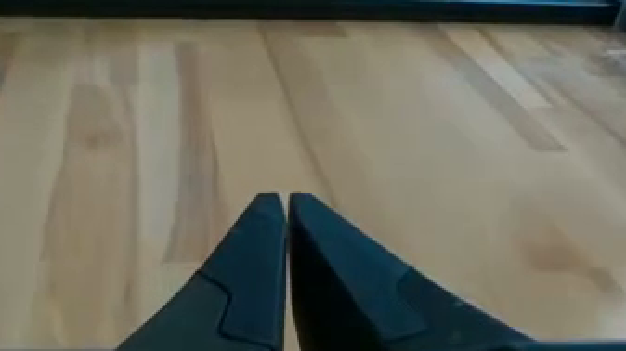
- How far away does pixel (x=563, y=4) sit from the point where this was shot? Tell me briefly.
- Looks like 22.7 in.
- How far does the camera sit from pixel (x=101, y=151)? Tell me briefly.
- The depth is 12.8 in.
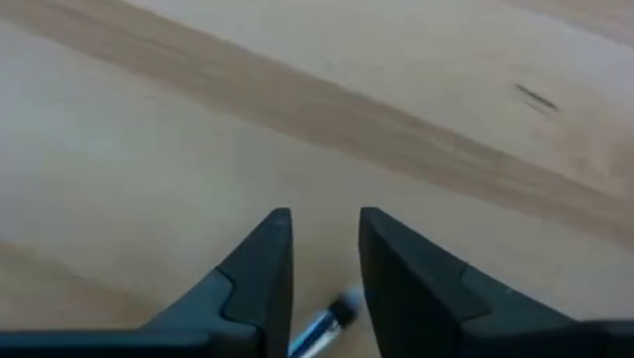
- How far away does the makeup brush at (x=318, y=328) sit from the point where this was shot? Tell me briefly.
- Looks like 4.6 in.
- How far does the camera sit from pixel (x=512, y=212)? Tell me briefly.
- The depth is 4.9 in.
